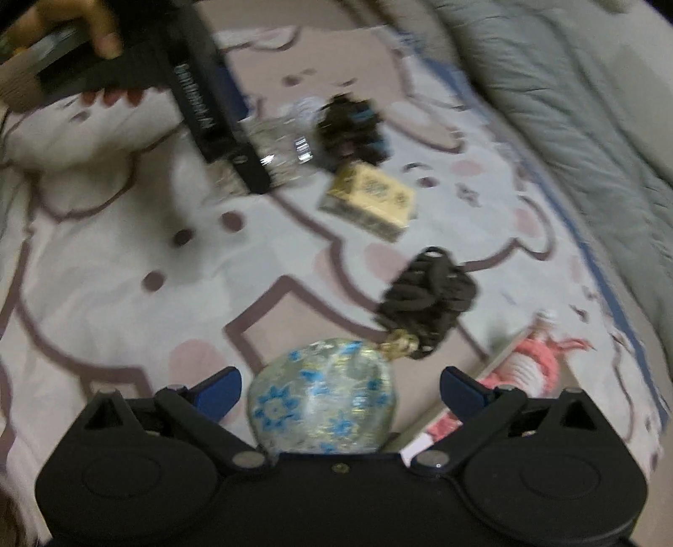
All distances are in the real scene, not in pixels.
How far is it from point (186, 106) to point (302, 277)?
155 millimetres

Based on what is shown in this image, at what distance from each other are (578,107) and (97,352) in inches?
33.50

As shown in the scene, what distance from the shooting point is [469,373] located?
9.85 inches

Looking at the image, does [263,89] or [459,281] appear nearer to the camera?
[459,281]

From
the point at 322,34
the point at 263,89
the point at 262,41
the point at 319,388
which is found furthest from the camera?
the point at 322,34

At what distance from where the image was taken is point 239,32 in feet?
1.157

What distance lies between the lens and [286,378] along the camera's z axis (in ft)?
0.606

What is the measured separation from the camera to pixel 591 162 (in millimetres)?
430

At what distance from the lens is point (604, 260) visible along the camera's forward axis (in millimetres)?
423

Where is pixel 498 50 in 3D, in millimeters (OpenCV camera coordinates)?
(312, -486, 430)

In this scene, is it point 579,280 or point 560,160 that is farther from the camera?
point 560,160

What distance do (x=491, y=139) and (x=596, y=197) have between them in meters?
0.273

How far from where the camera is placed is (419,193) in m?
0.316

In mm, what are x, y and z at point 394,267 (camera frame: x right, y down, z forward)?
(44, -21, 268)

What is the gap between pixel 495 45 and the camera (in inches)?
16.83

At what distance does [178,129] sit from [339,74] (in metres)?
0.263

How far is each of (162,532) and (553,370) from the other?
27.5cm

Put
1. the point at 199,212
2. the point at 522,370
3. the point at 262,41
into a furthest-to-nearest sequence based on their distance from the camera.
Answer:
1. the point at 262,41
2. the point at 199,212
3. the point at 522,370

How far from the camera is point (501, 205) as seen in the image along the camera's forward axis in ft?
1.150

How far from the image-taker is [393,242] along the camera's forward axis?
0.278 meters

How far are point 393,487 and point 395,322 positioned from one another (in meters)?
0.193

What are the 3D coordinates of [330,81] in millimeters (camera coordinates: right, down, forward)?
(-19, -306, 380)

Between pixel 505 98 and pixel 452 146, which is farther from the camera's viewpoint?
pixel 505 98
